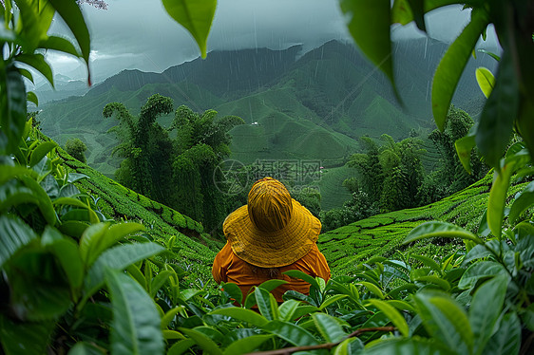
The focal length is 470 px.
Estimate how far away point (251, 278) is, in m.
1.93
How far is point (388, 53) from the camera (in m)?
1.15
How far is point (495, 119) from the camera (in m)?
1.16
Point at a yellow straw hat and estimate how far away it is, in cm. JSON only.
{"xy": [271, 227], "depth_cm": 196.6}
